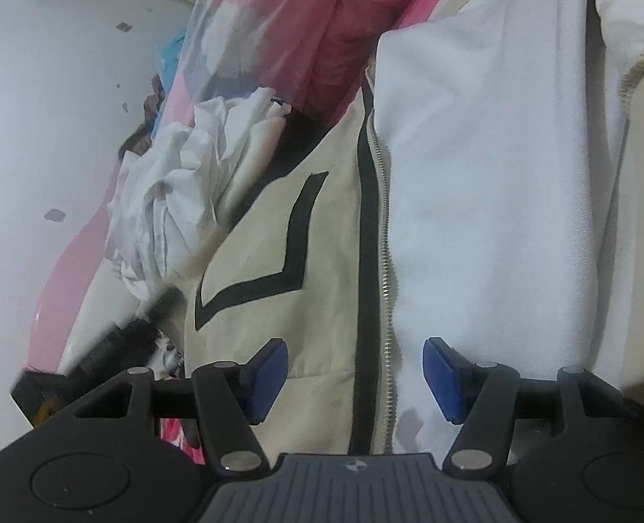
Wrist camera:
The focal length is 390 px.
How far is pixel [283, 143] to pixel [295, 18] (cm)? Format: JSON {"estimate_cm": 21}
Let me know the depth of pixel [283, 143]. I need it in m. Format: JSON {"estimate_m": 0.48}
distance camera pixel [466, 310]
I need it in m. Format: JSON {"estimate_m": 0.16}
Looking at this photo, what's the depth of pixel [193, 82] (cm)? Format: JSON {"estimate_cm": 60}
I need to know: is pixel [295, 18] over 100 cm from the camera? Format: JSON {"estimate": false}
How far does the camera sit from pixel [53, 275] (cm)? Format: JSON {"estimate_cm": 113}
